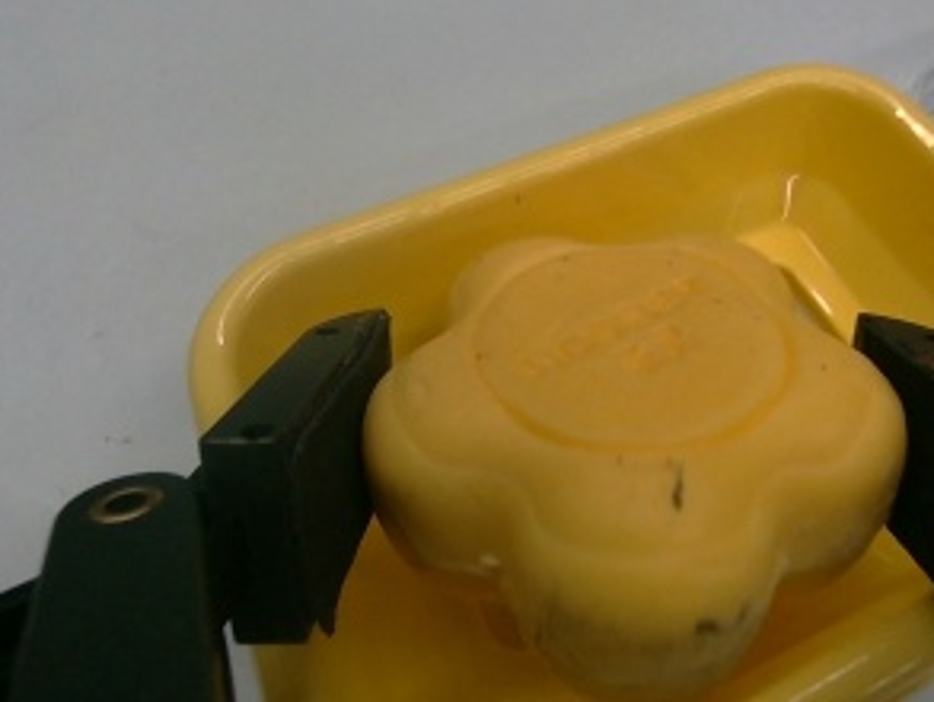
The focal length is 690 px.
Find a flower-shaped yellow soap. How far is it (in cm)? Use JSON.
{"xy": [632, 438], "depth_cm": 6.7}
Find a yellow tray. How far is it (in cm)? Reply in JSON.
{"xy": [801, 164], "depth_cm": 13.7}
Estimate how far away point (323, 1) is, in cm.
19.5
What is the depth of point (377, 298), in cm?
11.7
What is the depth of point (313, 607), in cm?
6.8
